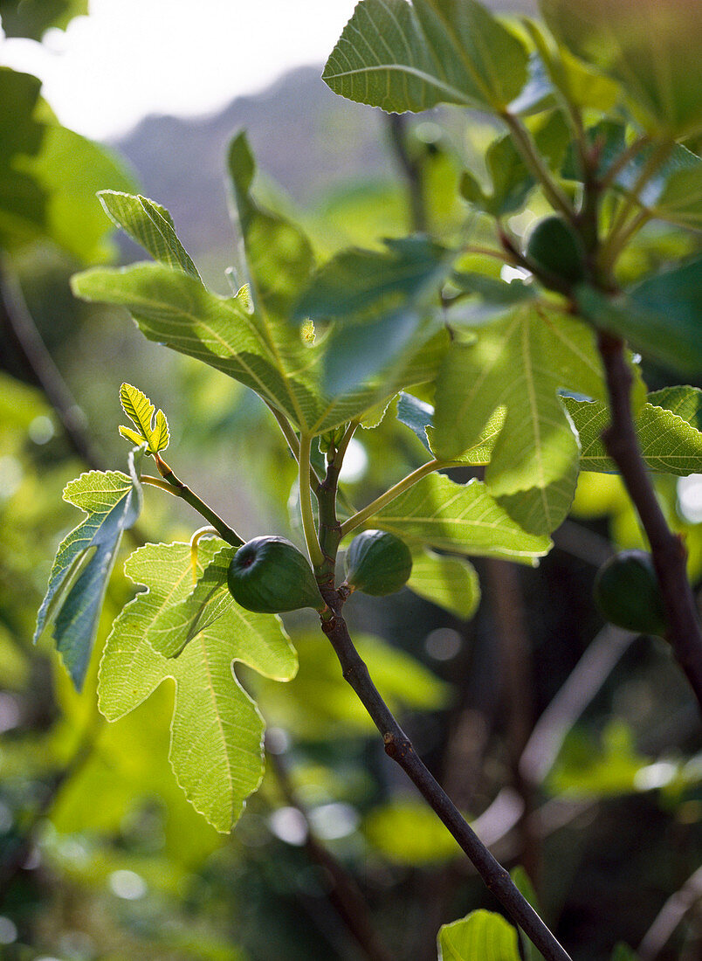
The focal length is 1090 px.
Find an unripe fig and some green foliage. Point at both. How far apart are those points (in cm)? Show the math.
Unripe fig: at (271, 577), depth ≈ 43.0 cm
Green foliage: at (198, 672), depth ≈ 50.2 cm
Gap across the image ≈ 6.4 cm
Depth gap = 50.2 − 43.0 = 7.2 cm
Total distance = √(gap across the image² + depth gap²) = √(6.4² + 7.2²) = 9.6 cm
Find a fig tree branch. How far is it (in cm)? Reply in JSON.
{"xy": [191, 500], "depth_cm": 46.2}
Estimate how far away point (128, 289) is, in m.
0.388
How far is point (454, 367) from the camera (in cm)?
39.7
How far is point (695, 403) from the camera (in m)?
0.481
